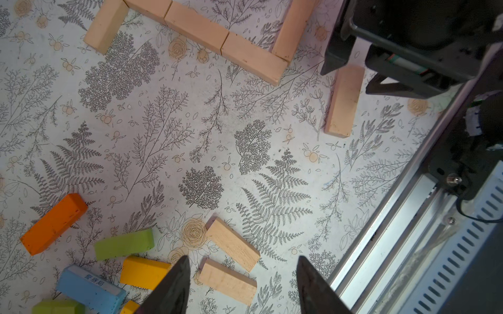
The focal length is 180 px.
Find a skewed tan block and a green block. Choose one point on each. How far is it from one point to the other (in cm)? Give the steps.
Skewed tan block: at (338, 127), depth: about 23.4 cm
Green block: at (137, 242), depth: about 23.6 cm
Difference in the image plane: about 30.6 cm
Depth difference = 23.6 - 23.4 = 0.2 cm
Straight-line distance = sqrt(difference in the image plane^2 + depth difference^2) = sqrt(30.6^2 + 0.2^2) = 30.6 cm
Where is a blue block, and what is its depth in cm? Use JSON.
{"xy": [79, 284], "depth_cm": 23.4}
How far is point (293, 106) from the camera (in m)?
0.247
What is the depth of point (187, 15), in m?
0.243
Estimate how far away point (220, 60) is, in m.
0.252
